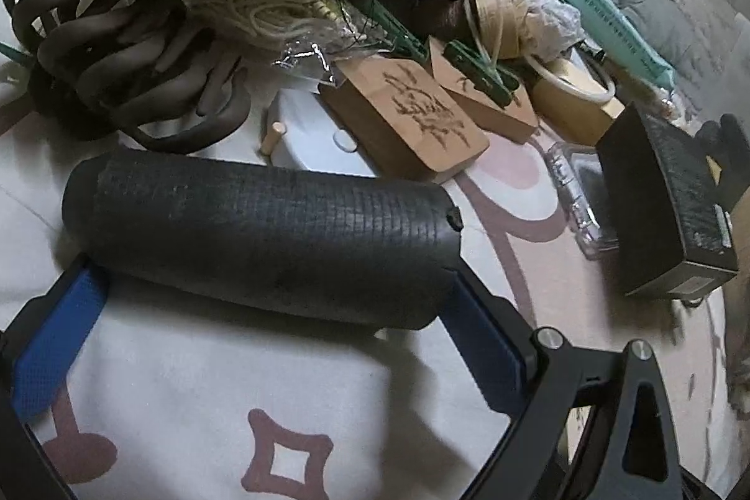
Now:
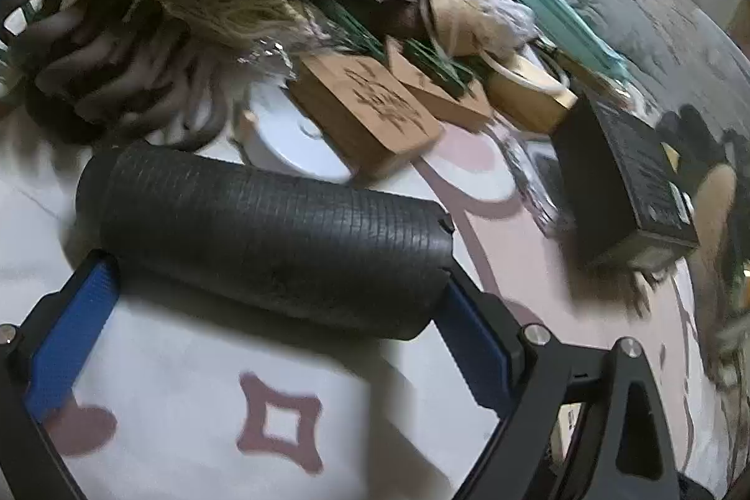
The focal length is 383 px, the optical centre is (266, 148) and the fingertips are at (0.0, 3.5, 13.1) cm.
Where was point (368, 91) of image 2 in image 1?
[409, 99]
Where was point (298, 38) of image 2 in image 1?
[333, 39]
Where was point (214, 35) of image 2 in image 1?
[241, 34]
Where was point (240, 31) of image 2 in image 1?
[269, 30]
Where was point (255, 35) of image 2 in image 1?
[286, 35]
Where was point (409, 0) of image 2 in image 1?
out of view
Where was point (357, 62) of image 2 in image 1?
[397, 65]
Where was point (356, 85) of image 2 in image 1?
[396, 92]
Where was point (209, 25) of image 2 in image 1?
[235, 23]
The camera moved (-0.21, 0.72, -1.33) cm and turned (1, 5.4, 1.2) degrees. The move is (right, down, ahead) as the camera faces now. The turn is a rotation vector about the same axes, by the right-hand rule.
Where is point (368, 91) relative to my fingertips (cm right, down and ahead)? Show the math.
Same point in image 1: (409, 99)
Lens distortion: too large to triangulate
Depth by eye ≈ 17.2 cm
Right of the camera ≈ 4.8 cm
Down from the camera ≈ -2.6 cm
From the fingertips = (right, down, depth) - fingertips = (4.8, -2.6, 17.2) - (0.0, 3.5, 13.1) = (4.8, -6.1, 4.1) cm
Is that point where the fingertips would close? no
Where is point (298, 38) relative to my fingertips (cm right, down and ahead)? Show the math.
Same point in image 1: (333, 39)
Lens distortion: small
Without the rotation = (333, 39) rotated by (-1, -5.4, -1.2) degrees = (294, 46)
Parallax in y = 46 - 38 = 8 px, too small to triangulate
Depth by eye ≈ 17.2 cm
Right of the camera ≈ 1.5 cm
Down from the camera ≈ -5.1 cm
From the fingertips = (right, down, depth) - fingertips = (1.5, -5.1, 17.2) - (0.0, 3.5, 13.1) = (1.5, -8.6, 4.1) cm
Is that point where the fingertips would close? no
